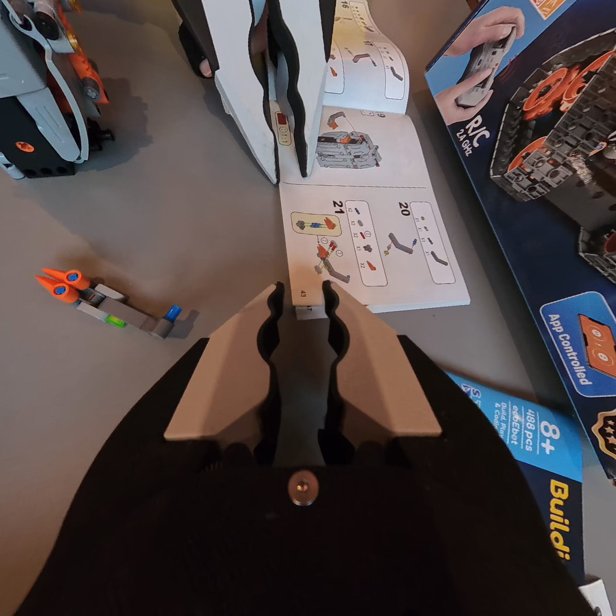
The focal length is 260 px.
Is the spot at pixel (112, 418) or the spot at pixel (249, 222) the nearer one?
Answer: Closer: the spot at pixel (112, 418)
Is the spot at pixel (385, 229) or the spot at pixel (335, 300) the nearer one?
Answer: Closer: the spot at pixel (335, 300)
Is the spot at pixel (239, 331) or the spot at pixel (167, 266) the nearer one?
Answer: Closer: the spot at pixel (239, 331)
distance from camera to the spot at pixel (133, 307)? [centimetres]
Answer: 14.3 cm, roughly.
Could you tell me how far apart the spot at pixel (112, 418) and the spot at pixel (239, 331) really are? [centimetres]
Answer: About 8.6 cm apart.
